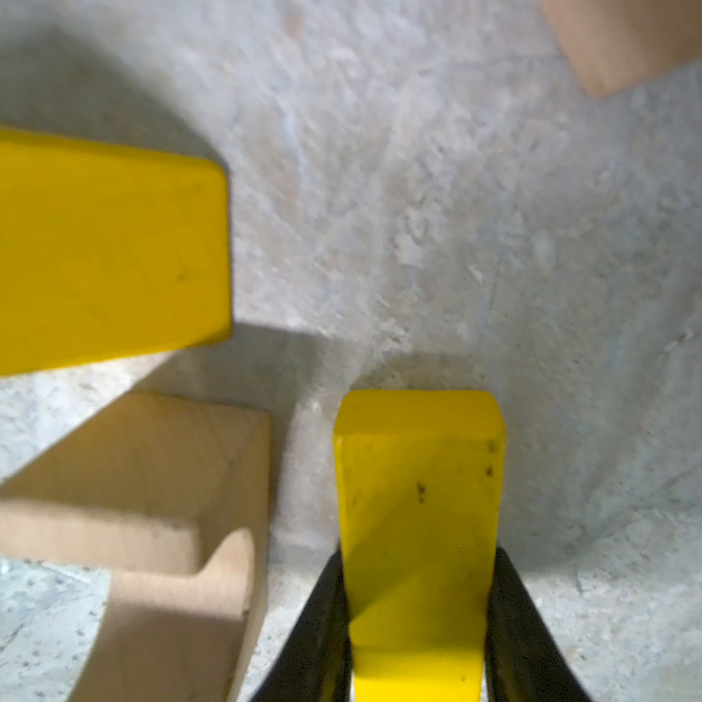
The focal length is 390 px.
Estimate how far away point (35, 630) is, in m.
0.10
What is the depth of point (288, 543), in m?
0.09
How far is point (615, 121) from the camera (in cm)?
6.1
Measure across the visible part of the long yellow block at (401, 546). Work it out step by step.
Real span ≈ 2.9 cm
Edge pixels: (341, 546), (495, 546)
Apparent span = 495 - 341 = 154 px
